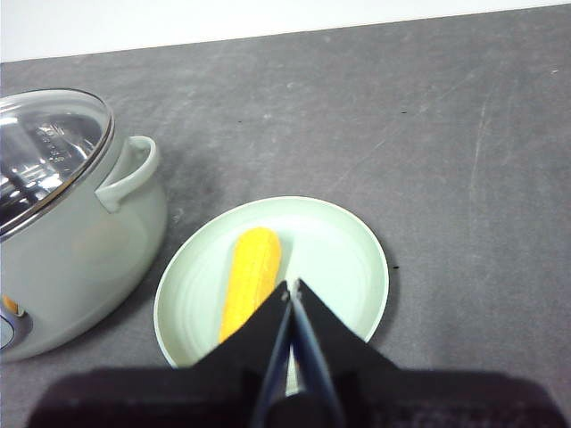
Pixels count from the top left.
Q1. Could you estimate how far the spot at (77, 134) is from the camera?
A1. approx. 42.5 cm

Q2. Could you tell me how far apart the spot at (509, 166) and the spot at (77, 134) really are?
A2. approx. 45.1 cm

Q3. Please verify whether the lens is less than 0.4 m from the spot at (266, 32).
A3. no

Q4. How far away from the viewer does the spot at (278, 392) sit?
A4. approx. 10.3 cm

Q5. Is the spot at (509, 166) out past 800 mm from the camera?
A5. no

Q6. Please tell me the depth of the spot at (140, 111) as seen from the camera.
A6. approx. 64.8 cm

